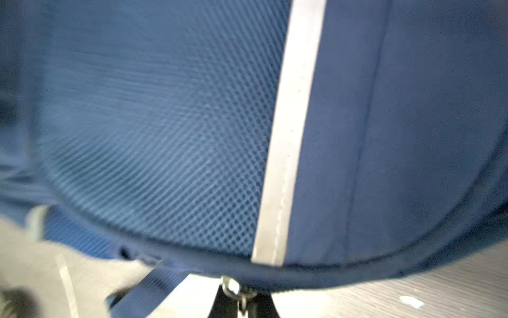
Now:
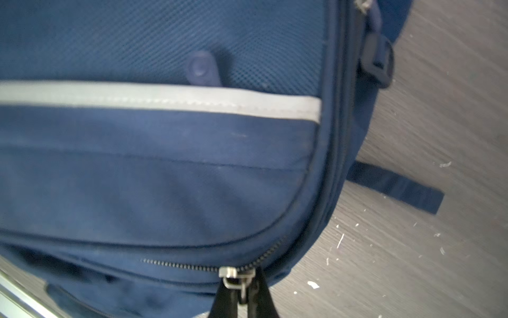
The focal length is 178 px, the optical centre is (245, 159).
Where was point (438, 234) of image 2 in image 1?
out of view
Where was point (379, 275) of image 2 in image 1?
out of view
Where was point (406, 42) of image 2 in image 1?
out of view
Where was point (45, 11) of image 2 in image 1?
out of view
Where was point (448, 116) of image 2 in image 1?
out of view
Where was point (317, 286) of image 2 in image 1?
[419, 304]
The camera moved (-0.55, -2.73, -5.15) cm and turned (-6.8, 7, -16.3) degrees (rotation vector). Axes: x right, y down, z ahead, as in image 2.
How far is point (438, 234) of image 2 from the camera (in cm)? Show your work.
Same point in image 1: out of view, so can't triangulate
Depth ~ 19.0 cm
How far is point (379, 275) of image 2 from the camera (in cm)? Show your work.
Same point in image 1: out of view, so can't triangulate
Depth ~ 19.6 cm
